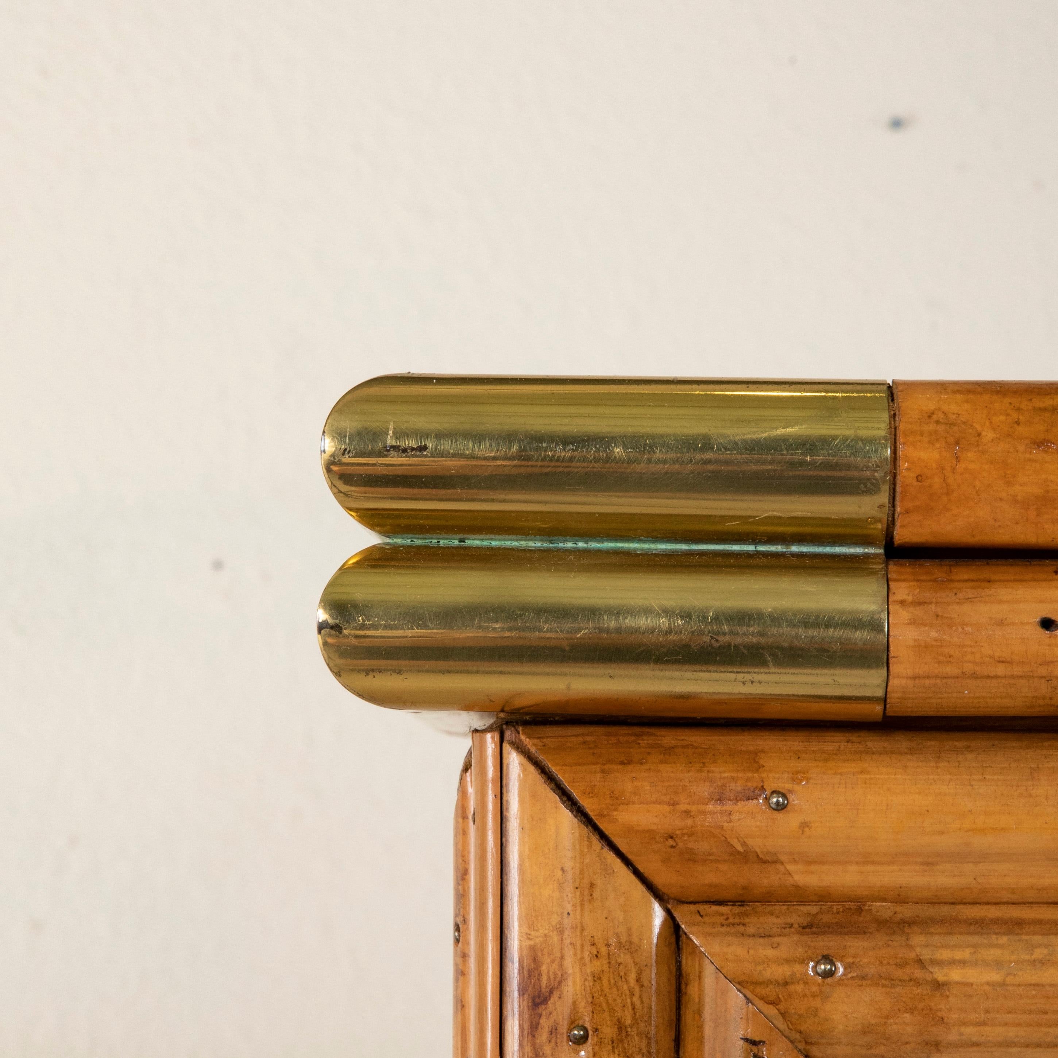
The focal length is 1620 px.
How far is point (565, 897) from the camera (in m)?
0.27
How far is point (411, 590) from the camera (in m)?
0.27
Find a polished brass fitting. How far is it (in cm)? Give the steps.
Location: (615, 459)
Endpoints: (323, 455), (885, 463)
Span in the image = √((885 - 323)² + (463 - 455)²) = 562 px
Actual span ≈ 9.4 cm
Depth = focal length · actual span / span in the image = 1620 · 9.4 / 562 = 27.1 cm
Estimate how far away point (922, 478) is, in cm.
26.9
